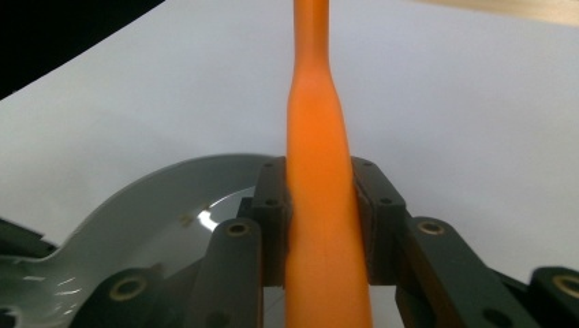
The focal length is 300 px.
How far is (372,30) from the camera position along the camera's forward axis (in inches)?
12.44

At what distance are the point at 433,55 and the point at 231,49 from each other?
0.209 meters

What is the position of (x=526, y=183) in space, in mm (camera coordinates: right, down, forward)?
(153, 13, 189)

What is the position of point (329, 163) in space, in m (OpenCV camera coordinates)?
(0.014, 0.000, 0.099)

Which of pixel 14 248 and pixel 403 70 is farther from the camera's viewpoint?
pixel 403 70

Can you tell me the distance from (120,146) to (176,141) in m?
0.052

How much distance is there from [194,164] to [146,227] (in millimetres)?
51

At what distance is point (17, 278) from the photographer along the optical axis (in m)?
0.160

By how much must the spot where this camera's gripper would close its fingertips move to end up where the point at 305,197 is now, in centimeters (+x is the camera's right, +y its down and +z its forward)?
(-0.4, 0.2, -2.1)

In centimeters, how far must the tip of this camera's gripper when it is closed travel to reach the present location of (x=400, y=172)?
11.6

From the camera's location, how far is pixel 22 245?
0.516 ft

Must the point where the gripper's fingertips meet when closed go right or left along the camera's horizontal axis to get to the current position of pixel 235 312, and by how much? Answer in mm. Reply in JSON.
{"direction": "left", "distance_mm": 18}

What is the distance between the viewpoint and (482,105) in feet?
0.763

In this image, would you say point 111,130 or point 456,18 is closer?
point 111,130

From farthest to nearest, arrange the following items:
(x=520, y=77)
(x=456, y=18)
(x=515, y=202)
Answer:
(x=456, y=18), (x=520, y=77), (x=515, y=202)

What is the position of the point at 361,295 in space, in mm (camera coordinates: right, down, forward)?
(18, 33, 73)

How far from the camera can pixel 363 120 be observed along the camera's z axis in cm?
24.0

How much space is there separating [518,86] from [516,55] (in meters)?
0.044

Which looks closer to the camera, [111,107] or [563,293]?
[563,293]

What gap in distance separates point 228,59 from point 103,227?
0.211m

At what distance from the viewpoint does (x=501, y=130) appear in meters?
0.216

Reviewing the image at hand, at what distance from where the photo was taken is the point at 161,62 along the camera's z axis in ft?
1.092

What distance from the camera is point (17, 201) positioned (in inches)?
9.29

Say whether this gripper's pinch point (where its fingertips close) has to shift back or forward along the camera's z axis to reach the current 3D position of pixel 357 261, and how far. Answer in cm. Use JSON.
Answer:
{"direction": "back", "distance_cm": 3.4}

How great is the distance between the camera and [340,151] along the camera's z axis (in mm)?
106

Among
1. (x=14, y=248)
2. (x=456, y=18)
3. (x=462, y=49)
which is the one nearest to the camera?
(x=14, y=248)

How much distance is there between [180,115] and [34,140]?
0.144m
